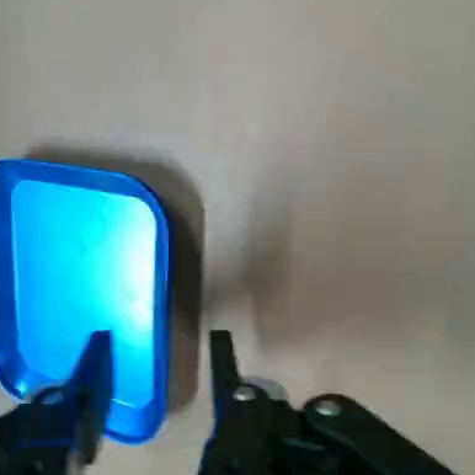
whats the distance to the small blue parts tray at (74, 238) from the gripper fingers Approx. 5.5cm.
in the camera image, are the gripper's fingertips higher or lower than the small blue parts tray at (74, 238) Lower.
